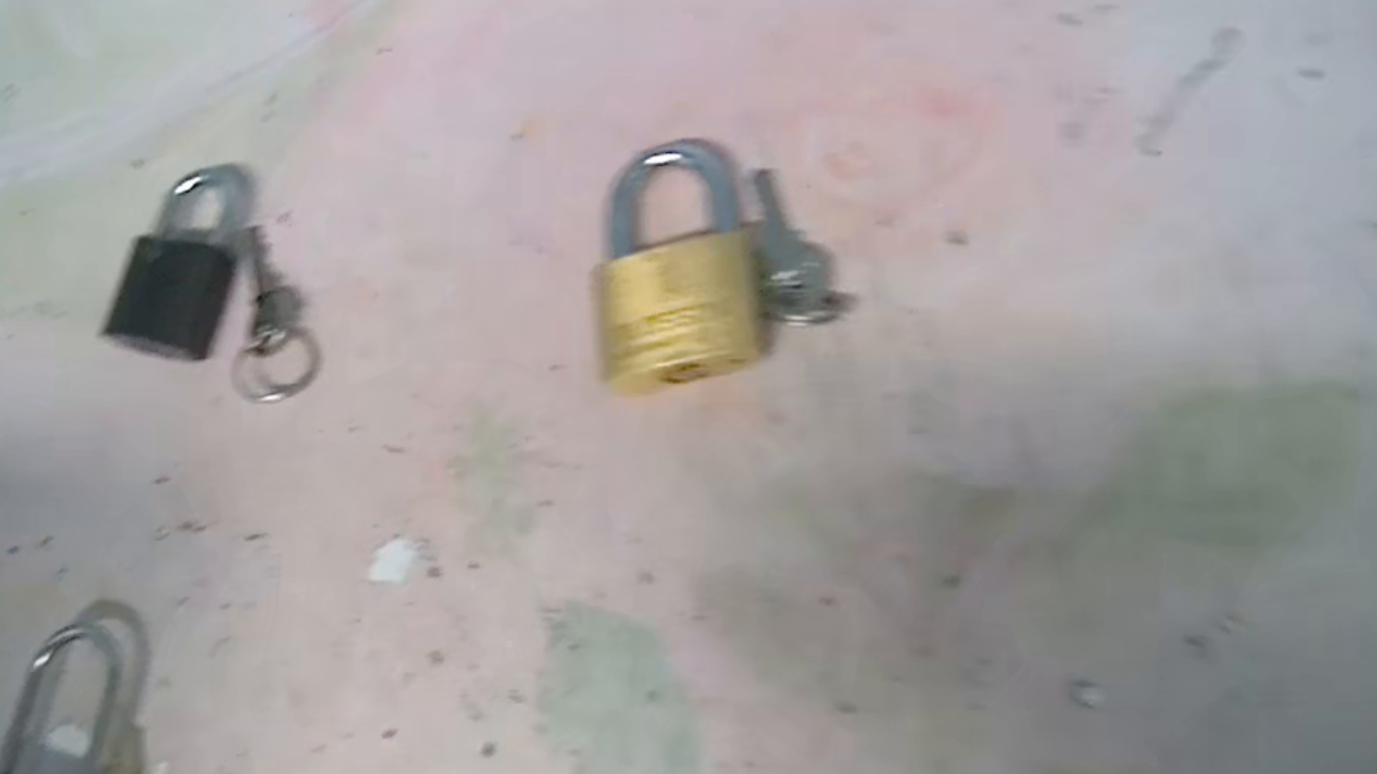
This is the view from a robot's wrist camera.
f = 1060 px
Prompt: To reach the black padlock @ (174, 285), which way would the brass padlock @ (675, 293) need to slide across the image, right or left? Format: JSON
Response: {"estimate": "left"}

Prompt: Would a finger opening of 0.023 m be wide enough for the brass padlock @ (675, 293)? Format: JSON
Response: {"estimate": false}

